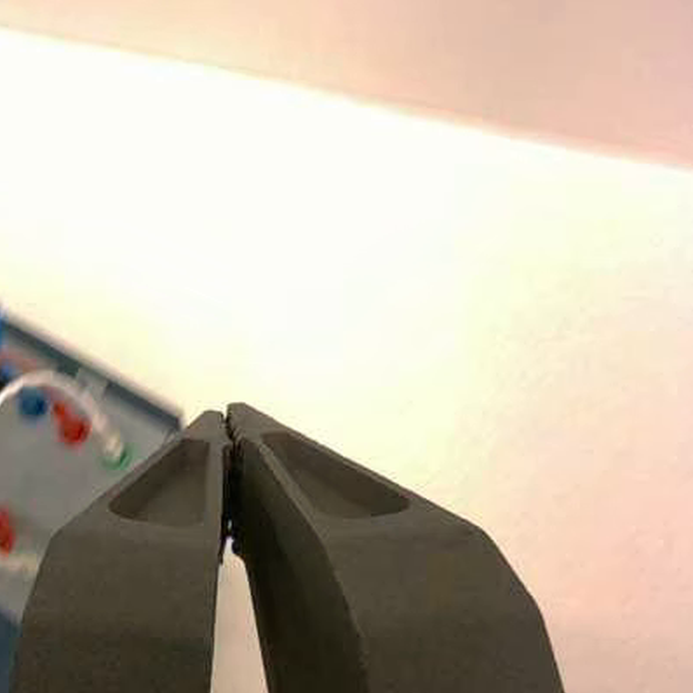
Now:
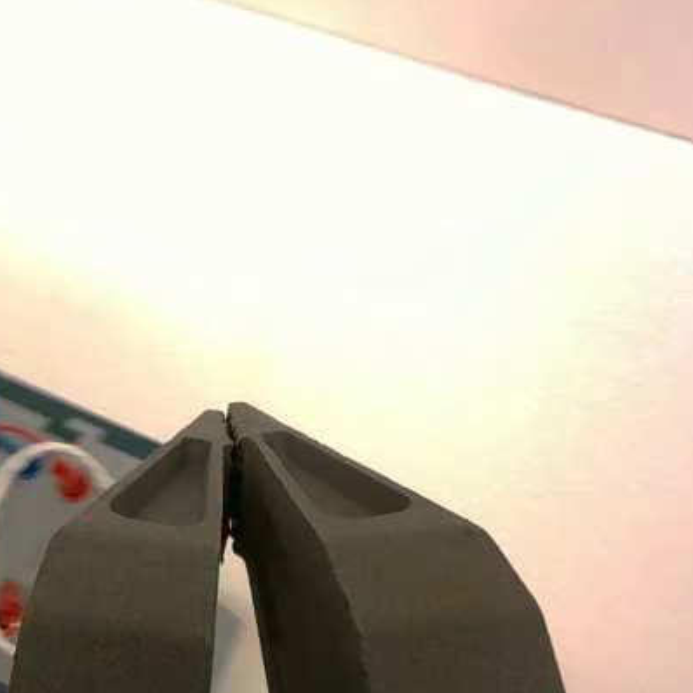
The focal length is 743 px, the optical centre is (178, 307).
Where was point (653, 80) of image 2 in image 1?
[526, 95]
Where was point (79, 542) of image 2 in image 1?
on the gripper
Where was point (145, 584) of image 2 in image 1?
on the gripper
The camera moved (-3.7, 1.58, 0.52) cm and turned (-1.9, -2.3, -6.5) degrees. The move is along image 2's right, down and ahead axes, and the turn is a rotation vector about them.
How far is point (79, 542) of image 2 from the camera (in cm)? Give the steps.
In image 1: it moves with the camera, so can't triangulate
Depth by eye ≈ 8.1 cm
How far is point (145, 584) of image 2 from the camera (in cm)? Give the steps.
In image 1: it moves with the camera, so can't triangulate
Depth by eye ≈ 7.3 cm
